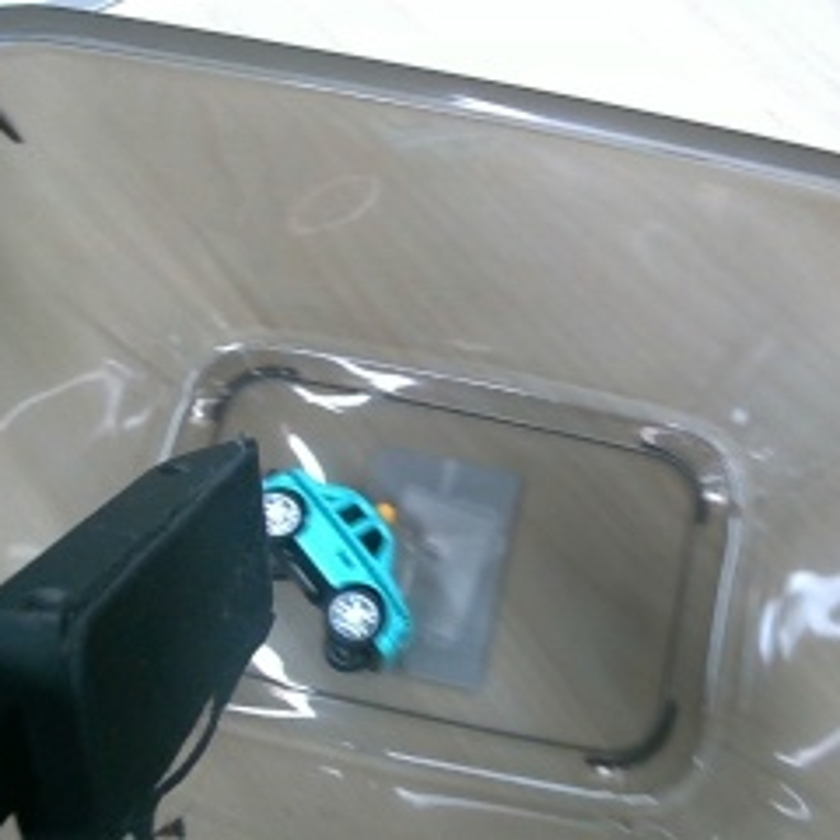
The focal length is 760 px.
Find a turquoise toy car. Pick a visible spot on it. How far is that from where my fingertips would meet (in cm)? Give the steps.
Where the fingertips would meet: at (594, 463), depth ≈ 11.2 cm
Turquoise toy car: at (337, 565), depth ≈ 21.2 cm
Ahead = object depth - fingertip depth = 21.2 - 11.2 = 10.0 cm
Right of the fingertips ≈ -6.4 cm
Down from the fingertips ≈ 3.4 cm
Total distance = √(ahead² + right² + down²) = √(10.0² + (-6.4)² + 3.4²) = 12.3 cm
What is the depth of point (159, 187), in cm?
19.3
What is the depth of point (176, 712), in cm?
7.3
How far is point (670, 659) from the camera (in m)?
0.246
